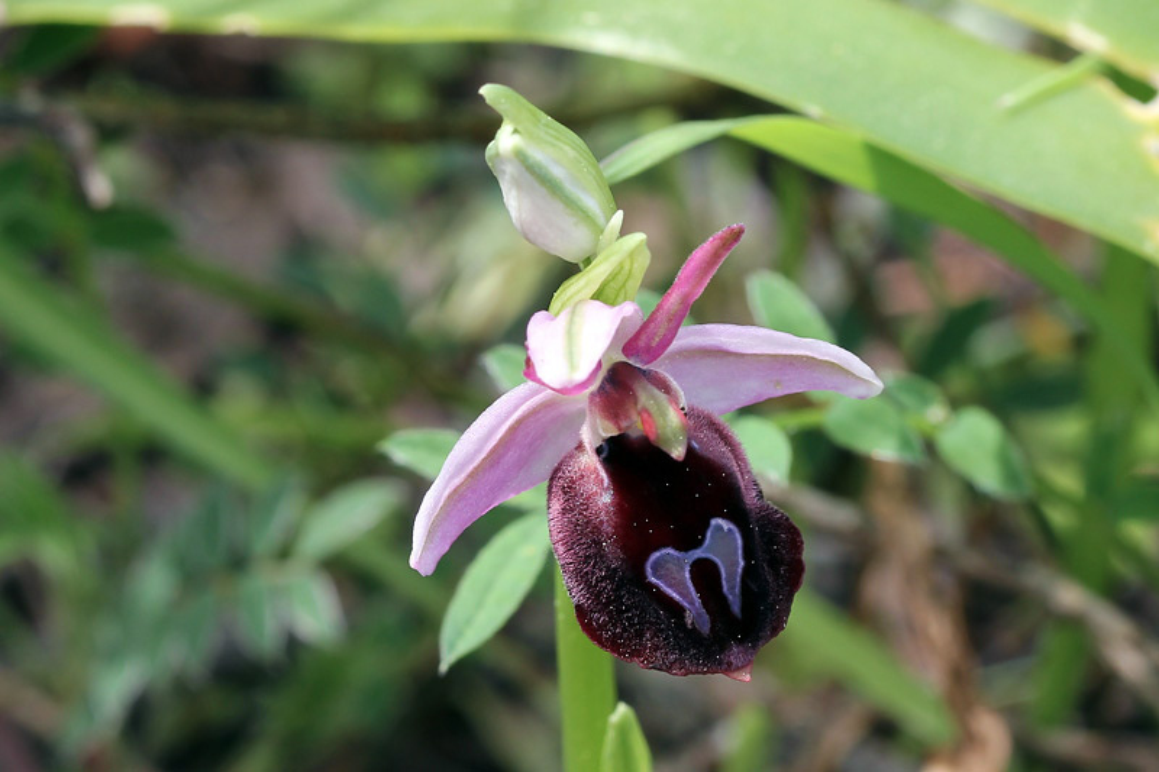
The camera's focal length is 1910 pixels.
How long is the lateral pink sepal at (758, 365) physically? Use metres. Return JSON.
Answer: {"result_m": 0.012}
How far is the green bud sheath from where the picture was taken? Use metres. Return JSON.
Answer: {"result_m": 0.099}
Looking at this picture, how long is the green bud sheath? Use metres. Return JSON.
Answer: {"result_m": 0.010}
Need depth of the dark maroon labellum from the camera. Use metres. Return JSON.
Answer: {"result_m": 0.102}
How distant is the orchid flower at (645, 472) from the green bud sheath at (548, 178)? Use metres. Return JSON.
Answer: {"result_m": 0.017}
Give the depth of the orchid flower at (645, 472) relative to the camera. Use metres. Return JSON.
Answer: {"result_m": 0.104}
